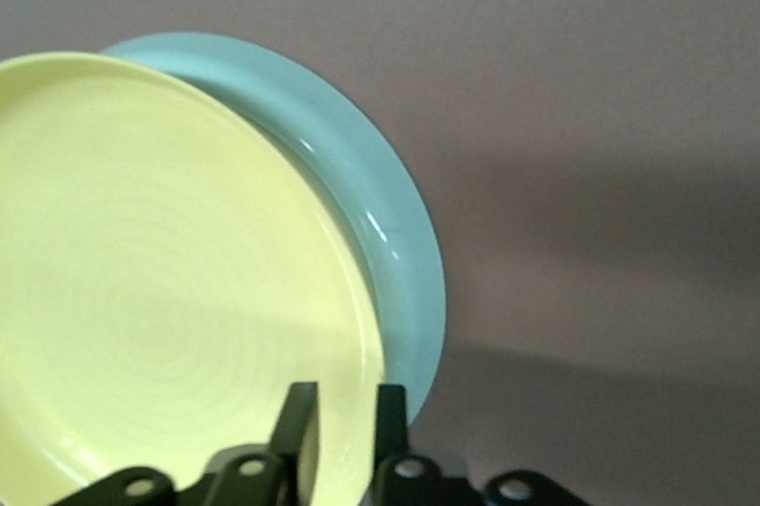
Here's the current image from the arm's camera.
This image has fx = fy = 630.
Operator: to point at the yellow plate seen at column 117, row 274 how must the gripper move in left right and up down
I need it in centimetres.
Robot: Left 8.9cm; up 2.3cm.
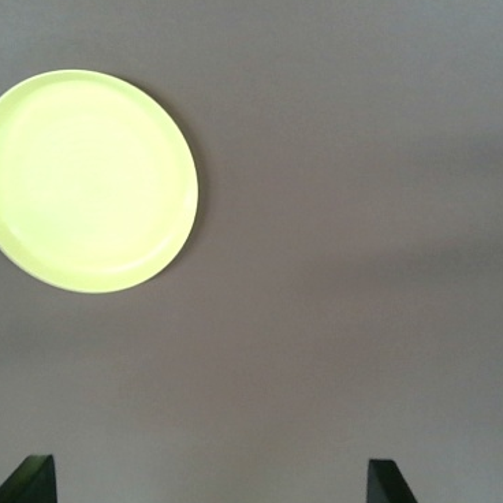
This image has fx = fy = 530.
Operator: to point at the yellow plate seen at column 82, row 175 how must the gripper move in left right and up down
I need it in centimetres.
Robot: Left 12.9cm; up 11.4cm.
